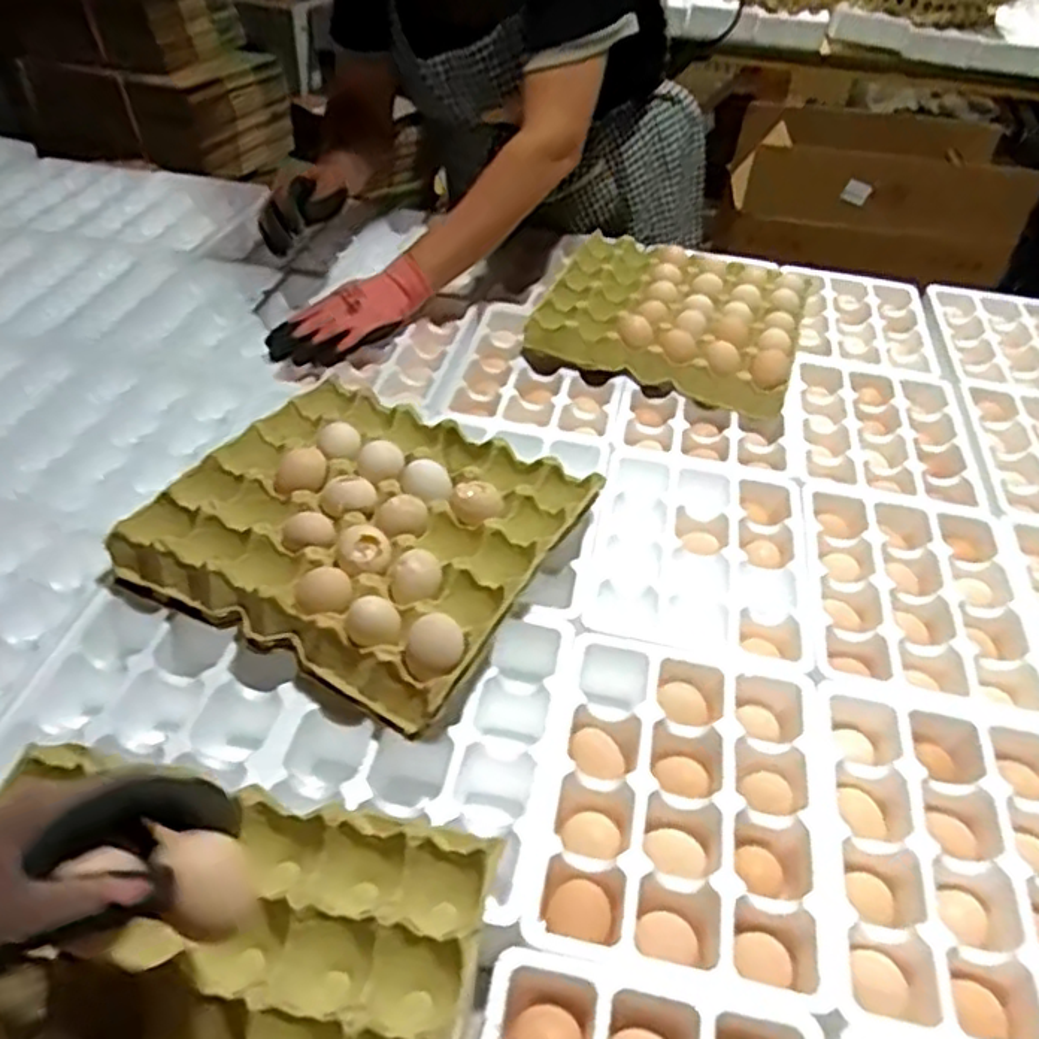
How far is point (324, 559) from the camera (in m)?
0.668
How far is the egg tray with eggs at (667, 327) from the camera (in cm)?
101.2
